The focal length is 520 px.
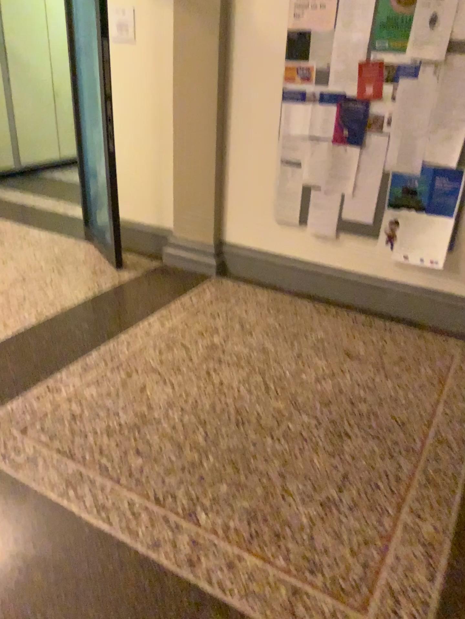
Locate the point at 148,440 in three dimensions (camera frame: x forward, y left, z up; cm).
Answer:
(229, 37, -61)

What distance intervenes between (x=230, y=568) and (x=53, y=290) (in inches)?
100

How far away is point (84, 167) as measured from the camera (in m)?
4.40

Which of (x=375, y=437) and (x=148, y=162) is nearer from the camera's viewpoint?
(x=375, y=437)

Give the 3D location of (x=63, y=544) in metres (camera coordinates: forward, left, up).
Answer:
(1.78, 0.58, -0.83)

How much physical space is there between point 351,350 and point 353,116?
4.62 ft

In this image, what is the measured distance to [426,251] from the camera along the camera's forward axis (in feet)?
10.3

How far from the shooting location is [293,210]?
353cm

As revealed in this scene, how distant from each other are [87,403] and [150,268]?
70.7 inches

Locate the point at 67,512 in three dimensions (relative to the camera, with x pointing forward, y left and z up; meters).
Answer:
(1.90, 0.60, -0.77)

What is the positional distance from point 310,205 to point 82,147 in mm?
2081

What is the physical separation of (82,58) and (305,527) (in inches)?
146

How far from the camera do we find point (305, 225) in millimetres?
3520

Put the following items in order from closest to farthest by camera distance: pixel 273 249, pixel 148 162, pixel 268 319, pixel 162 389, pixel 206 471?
pixel 206 471
pixel 162 389
pixel 268 319
pixel 273 249
pixel 148 162

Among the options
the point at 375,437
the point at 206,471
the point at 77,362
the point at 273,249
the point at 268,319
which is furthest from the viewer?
the point at 273,249

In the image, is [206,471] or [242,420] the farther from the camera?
[242,420]

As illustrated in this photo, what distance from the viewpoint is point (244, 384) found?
2.72m

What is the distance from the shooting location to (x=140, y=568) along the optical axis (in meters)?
1.71

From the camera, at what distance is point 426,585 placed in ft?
5.55

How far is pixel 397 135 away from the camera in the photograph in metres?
3.01

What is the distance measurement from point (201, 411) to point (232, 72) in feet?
7.38

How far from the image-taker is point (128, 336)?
3.13 m
